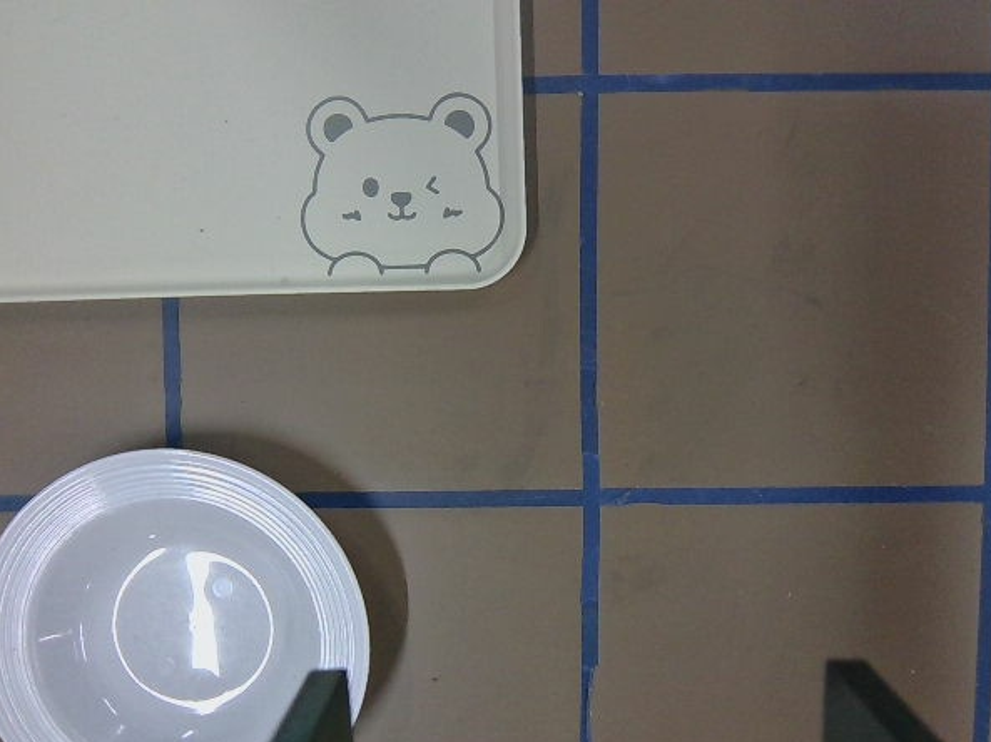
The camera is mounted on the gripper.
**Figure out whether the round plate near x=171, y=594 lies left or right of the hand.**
left

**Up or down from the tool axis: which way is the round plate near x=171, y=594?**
down

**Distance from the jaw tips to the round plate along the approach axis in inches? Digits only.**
11.4

